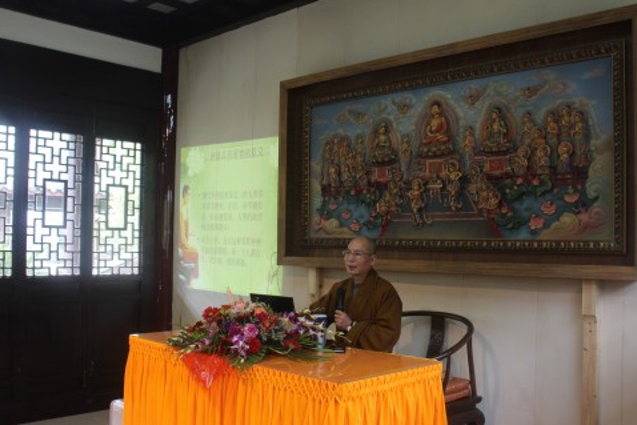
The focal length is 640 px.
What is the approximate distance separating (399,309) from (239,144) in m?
2.51

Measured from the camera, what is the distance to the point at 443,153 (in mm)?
3816

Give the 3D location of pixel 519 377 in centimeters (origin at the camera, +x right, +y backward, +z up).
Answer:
(112, -351, -92)

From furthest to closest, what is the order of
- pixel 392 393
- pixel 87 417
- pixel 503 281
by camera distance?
pixel 87 417, pixel 503 281, pixel 392 393

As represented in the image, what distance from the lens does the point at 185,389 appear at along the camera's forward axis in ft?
9.53

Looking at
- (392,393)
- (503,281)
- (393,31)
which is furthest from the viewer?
(393,31)

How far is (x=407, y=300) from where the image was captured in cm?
411

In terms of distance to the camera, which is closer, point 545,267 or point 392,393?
point 392,393

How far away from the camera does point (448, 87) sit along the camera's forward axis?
12.6ft

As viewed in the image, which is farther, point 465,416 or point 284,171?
point 284,171

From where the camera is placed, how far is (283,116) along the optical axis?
15.7 feet

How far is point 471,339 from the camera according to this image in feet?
12.0

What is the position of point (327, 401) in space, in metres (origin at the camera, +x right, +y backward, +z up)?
(0.03, -2.23, -0.67)

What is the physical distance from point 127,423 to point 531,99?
276 centimetres

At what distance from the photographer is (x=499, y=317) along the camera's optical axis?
363cm

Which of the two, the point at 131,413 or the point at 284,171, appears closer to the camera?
the point at 131,413

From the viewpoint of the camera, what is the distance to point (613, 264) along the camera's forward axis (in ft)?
10.2

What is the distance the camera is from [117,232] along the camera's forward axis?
562 centimetres

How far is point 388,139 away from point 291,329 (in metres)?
1.76

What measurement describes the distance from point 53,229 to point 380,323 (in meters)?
3.09

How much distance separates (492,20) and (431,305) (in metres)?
1.75

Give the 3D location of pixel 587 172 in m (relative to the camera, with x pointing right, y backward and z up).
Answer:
(1.37, -3.21, 0.20)

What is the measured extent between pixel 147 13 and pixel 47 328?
8.93 ft
